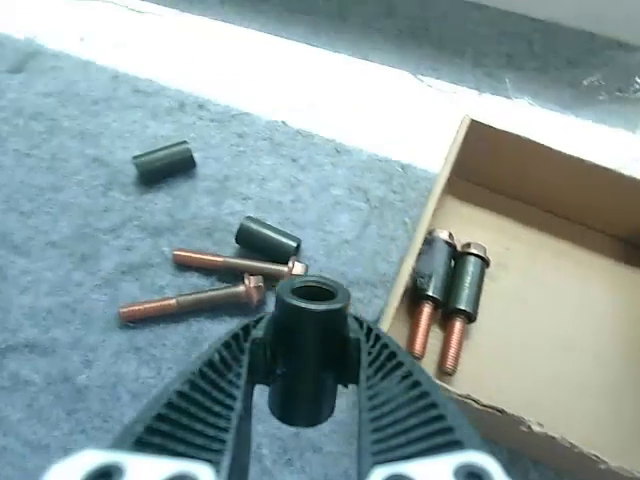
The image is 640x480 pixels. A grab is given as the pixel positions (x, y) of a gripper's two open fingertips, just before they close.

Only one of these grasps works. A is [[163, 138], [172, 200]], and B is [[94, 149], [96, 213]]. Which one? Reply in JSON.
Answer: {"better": "A", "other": "misses"}

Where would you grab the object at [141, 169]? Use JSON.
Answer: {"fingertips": [[159, 137], [175, 202]]}

